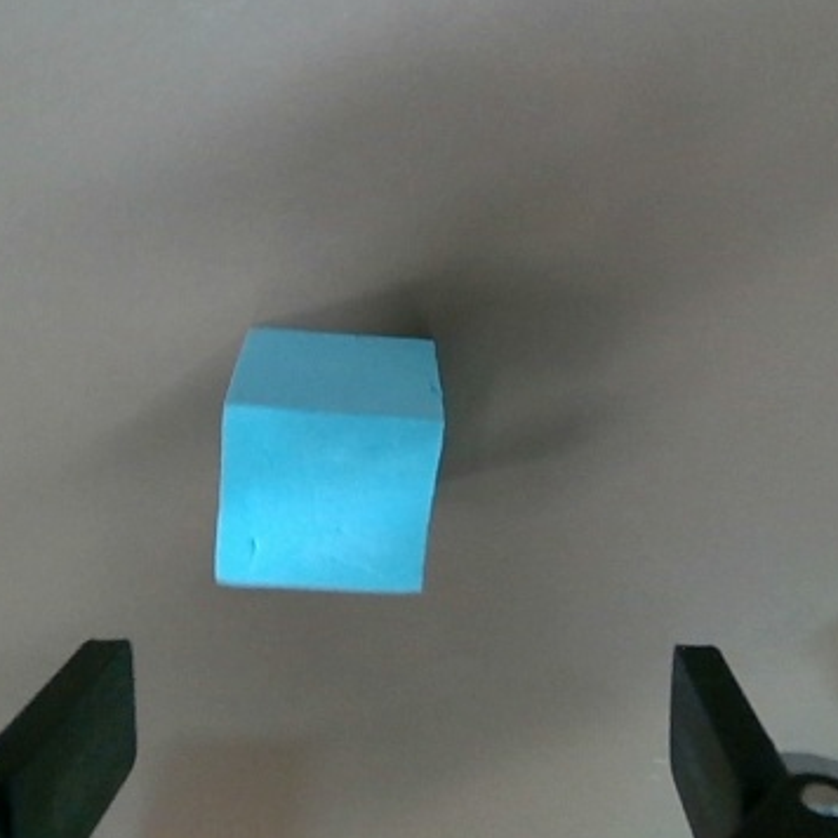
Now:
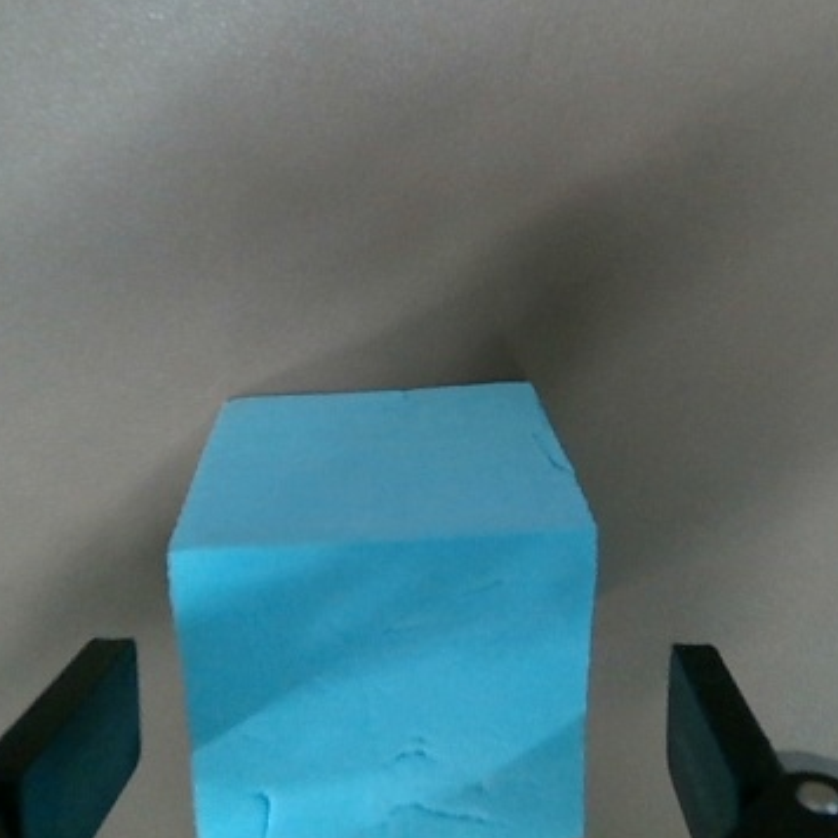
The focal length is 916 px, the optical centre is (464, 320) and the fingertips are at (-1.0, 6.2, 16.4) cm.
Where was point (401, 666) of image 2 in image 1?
[334, 482]
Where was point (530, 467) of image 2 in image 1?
[419, 388]
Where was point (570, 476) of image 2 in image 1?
[439, 396]
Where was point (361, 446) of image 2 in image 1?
[328, 364]
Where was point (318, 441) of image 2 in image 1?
[305, 357]
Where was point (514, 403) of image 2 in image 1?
[421, 352]
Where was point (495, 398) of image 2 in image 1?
[410, 347]
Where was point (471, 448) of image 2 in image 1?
[390, 374]
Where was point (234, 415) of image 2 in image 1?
[256, 336]
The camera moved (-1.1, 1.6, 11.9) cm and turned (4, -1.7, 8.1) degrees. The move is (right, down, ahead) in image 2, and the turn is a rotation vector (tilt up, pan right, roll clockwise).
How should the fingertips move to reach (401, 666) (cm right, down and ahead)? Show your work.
Match in image 1: (334, 482)
Lens distortion: small
Without the rotation = (334, 482) rotated by (-4, 1.7, -8.1) degrees = (389, 563)
Parallax in y = 563 - 666 = -103 px
Pixels from centre = 563 - 320 = 243 px
Depth = (focal length * move down - pixels from centre * move ahead) / parallax = (916 * 1.6 - 243 * 11.9) / (-103) = (1465.6 - 2891.7) / (-103) = -1426.1 / (-103) = 13.8 cm
Right of the camera = (x - centre x) * depth / focal length = (401 - 464) * 13.8 / 916 = -0.9 cm
Down from the camera = (y - centre y) * depth / focal length = (666 - 320) * 13.8 / 916 = 5.2 cm
Offset = (right, down, depth) - fingertips = (-0.9, 5.2, 13.8) - (-1.0, 6.2, 16.4) = (0.1, -1.0, -2.6) cm
Would closing now pinch that exact spot? maybe
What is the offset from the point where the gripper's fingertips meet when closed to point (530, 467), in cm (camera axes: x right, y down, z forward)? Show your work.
Match in image 1: (419, 388)
Lens distortion: small
Without the rotation = (419, 388) rotated by (-4, 1.7, -8.1) degrees = (461, 456)
Parallax in x = 461 - 530 = -69 px
Pixels from centre = 461 - 464 = -3 px
Depth = (focal length * move right - pixels from centre * move ahead) / parallax = (916 * (-1.1) - (-3) * 11.9) / (-69) = (-1007.6 - (-35.7)) / (-69) = -971.9 / (-69) = 14.1 cm
Right of the camera = (x - centre x) * depth / focal length = (530 - 464) * 14.1 / 916 = 1.0 cm
Down from the camera = (y - centre y) * depth / focal length = (467 - 320) * 14.1 / 916 = 2.3 cm
Offset = (right, down, depth) - fingertips = (1.0, 2.3, 14.1) - (-1.0, 6.2, 16.4) = (2.0, -3.9, -2.3) cm
Would closing now pinch that exact spot? no
